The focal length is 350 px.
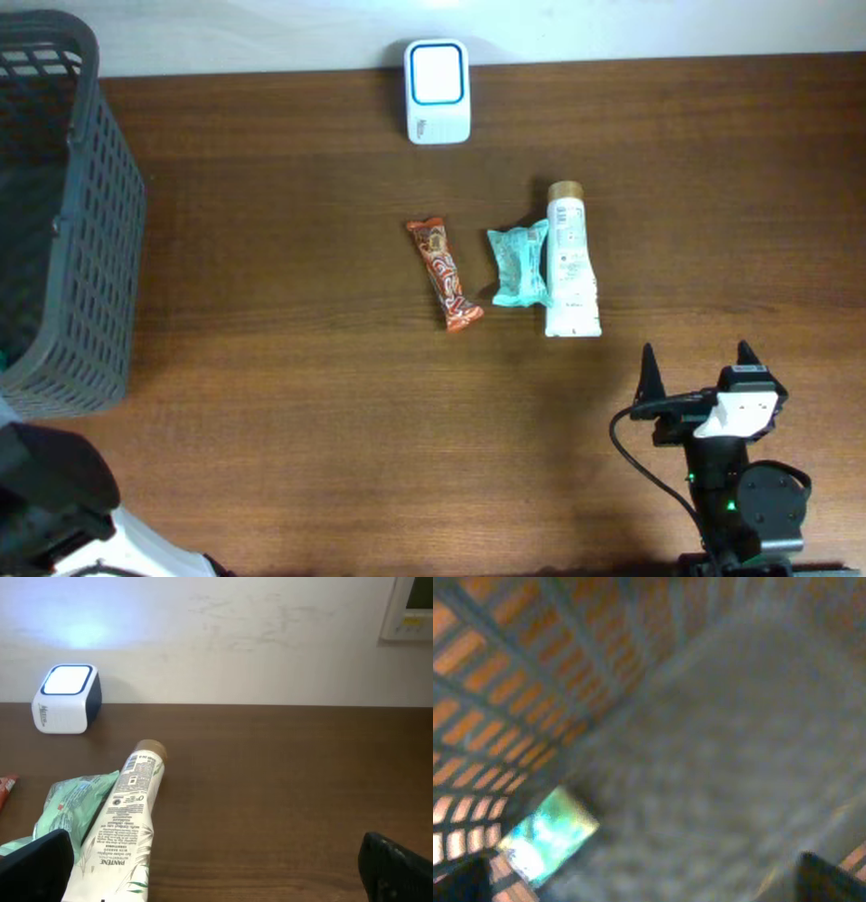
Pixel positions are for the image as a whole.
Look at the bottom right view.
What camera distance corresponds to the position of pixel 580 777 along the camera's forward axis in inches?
13.28

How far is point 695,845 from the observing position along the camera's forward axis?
0.321 meters

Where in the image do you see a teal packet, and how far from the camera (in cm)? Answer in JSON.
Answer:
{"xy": [550, 832], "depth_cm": 29.7}

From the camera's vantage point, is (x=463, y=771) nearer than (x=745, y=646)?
Yes

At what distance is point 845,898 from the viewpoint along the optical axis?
0.072 m

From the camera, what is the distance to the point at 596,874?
324 millimetres

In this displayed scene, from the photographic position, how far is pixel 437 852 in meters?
0.252

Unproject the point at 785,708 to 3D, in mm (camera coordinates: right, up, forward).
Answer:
(127, 29, 329)

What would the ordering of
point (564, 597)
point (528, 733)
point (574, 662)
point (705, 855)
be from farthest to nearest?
point (705, 855) > point (528, 733) > point (574, 662) > point (564, 597)

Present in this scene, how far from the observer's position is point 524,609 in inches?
6.75

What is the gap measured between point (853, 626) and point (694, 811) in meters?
0.209

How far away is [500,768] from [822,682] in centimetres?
29.2

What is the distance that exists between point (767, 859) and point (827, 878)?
0.839ft

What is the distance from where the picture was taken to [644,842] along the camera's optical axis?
325 mm

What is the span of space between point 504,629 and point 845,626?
275 mm

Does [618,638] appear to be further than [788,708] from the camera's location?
No

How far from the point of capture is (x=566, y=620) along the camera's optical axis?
7.79 inches

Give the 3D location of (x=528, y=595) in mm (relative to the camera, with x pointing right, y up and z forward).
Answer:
(-57, 68, 167)
